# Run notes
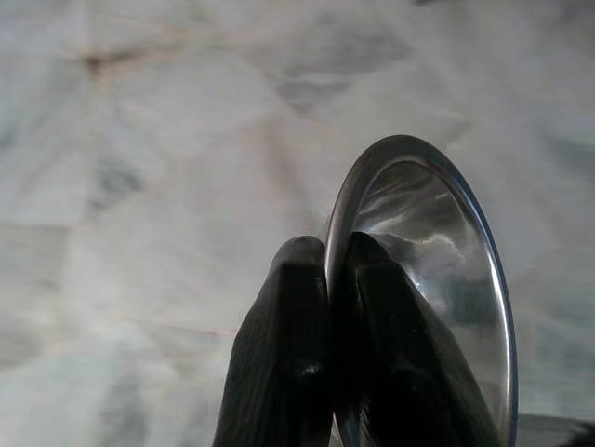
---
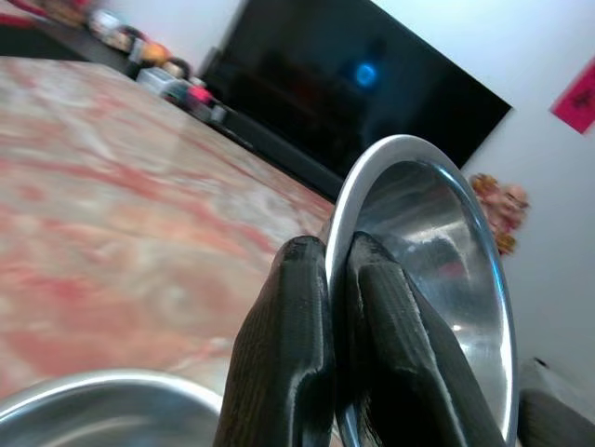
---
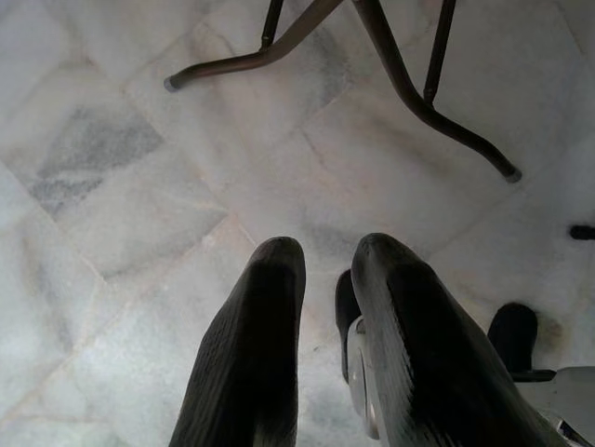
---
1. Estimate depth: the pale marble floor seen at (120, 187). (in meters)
0.681m
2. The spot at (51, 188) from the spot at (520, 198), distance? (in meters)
0.838m
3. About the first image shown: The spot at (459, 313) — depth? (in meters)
0.159m
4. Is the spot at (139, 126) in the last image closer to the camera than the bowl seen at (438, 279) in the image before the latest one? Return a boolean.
false
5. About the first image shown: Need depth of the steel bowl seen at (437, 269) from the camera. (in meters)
0.158m
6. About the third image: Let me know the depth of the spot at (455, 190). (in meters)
0.653m
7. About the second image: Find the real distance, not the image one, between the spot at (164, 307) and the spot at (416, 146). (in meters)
0.217m
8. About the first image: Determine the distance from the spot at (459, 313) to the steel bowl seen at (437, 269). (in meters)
0.021m
